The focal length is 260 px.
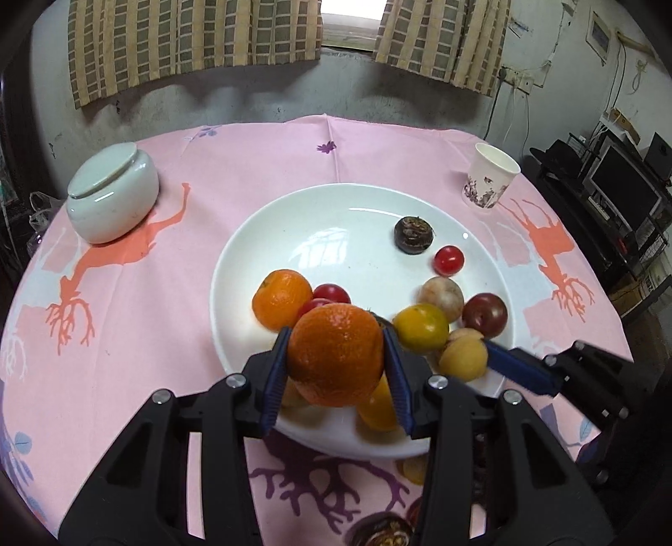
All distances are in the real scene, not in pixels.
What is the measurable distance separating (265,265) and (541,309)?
1.000ft

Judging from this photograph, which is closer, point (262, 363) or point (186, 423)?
point (186, 423)

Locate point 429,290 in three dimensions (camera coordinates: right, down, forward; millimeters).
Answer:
(75, 19, 199)

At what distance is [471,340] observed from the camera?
0.144 metres

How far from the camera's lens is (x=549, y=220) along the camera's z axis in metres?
0.332

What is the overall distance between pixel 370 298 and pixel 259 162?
0.792ft

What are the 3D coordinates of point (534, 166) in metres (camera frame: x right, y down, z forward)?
(1.008, -0.509, 0.946)

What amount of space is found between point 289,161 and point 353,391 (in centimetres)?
31.3

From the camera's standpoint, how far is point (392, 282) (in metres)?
0.231

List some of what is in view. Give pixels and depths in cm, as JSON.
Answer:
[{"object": "dark plum", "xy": [485, 315], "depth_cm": 17.5}, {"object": "white plate", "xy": [269, 223], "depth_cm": 23.2}]

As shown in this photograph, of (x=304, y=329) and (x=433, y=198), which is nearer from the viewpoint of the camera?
(x=304, y=329)

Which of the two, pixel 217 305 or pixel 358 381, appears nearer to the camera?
pixel 358 381

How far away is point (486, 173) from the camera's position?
278mm

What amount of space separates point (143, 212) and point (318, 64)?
74.6cm

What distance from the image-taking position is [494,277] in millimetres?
217

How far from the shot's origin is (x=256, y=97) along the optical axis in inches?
28.01

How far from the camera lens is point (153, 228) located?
23.9cm

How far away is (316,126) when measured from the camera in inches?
16.24
